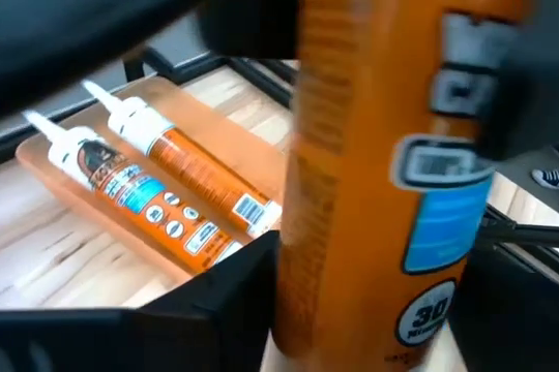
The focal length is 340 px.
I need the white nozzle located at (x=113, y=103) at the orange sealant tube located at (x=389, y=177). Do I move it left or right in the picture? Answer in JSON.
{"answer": "right"}
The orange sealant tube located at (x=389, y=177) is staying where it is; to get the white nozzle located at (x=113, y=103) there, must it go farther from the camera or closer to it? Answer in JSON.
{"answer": "closer"}
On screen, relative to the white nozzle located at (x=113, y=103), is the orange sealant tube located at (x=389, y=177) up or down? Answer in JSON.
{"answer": "down"}
